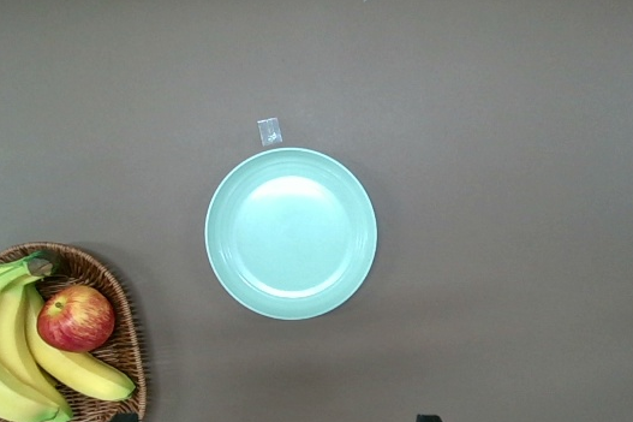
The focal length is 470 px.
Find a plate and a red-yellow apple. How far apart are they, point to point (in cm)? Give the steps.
Plate: pixel (290, 233), depth ≈ 55.3 cm
Red-yellow apple: pixel (77, 320), depth ≈ 49.9 cm
Offset in the image plane ≈ 24.6 cm
Depth offset = 55.3 − 49.9 = 5.4 cm
Straight-line distance = √(offset in the image plane² + depth offset²) = √(24.6² + 5.4²) = 25.2 cm
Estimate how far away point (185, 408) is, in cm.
57.8
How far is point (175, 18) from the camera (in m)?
0.541
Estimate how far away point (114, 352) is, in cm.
56.1
